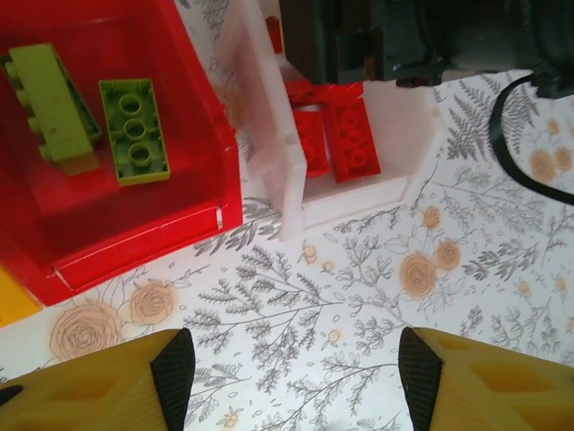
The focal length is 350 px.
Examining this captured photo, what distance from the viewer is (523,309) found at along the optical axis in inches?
13.97

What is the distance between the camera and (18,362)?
8.12 inches

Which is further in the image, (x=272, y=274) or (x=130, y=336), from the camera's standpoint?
(x=272, y=274)

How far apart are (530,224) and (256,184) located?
11.98 inches

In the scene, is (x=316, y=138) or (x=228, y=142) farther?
(x=316, y=138)

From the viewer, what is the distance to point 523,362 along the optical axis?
6.9 cm

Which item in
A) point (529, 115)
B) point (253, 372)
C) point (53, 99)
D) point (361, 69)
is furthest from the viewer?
point (529, 115)

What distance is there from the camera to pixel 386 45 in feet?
0.414

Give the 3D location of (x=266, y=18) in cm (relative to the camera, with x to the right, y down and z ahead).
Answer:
(-1.5, -14.4, 25.7)

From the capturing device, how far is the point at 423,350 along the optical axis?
7.8 cm

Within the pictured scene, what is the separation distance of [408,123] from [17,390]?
0.820 ft

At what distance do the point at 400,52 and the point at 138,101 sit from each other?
166mm

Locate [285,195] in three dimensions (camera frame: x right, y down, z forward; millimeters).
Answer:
(-1, -12, 213)

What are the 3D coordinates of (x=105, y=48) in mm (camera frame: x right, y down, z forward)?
(-125, -115, 241)

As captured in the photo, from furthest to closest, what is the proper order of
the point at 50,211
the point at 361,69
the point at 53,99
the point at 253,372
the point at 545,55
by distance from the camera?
1. the point at 253,372
2. the point at 50,211
3. the point at 53,99
4. the point at 361,69
5. the point at 545,55

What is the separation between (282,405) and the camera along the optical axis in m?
0.257

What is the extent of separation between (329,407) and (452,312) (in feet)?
0.472

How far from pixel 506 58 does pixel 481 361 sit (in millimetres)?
99

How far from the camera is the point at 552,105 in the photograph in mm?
413

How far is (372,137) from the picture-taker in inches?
11.13

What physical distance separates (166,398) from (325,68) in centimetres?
13.8

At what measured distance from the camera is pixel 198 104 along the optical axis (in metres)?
0.192

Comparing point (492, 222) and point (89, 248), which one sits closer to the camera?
point (89, 248)
